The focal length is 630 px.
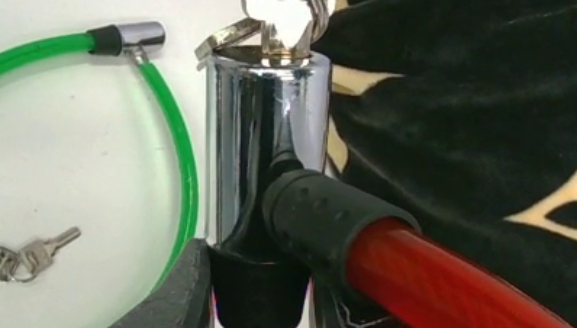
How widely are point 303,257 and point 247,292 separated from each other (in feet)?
0.072

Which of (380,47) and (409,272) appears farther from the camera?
(380,47)

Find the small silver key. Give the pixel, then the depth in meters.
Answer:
(286, 12), 0.116 meters

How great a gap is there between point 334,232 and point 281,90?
0.029 meters

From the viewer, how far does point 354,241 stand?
0.326 feet

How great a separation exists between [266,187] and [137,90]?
35.6cm

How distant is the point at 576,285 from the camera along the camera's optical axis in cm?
42.6

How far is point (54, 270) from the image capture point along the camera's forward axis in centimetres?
37.8

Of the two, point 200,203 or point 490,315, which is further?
point 200,203

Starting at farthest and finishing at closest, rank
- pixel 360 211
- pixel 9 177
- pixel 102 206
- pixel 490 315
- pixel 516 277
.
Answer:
pixel 516 277 > pixel 102 206 > pixel 9 177 > pixel 360 211 > pixel 490 315

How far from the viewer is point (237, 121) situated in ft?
0.383

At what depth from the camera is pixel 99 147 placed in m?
0.423

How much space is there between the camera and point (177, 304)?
0.100 metres

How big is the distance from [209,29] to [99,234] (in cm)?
20.0

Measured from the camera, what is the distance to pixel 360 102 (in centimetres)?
49.8

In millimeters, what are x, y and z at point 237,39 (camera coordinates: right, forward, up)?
(-10, 118, 23)

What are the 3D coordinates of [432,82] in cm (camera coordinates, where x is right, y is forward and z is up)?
(10.8, 47.4, 6.1)

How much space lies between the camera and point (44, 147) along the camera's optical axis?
398 millimetres
